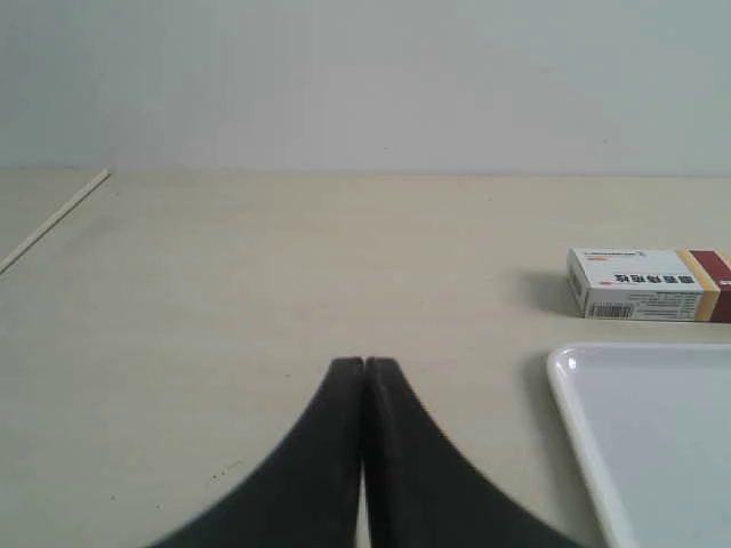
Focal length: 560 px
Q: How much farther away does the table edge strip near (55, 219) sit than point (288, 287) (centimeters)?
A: 12.3 cm.
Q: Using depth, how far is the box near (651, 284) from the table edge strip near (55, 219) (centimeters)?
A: 58.4 cm.
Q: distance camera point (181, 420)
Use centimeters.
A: 36.5 cm.
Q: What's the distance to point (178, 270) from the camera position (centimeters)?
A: 52.1 cm.
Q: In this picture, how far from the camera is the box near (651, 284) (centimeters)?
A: 42.6 cm.
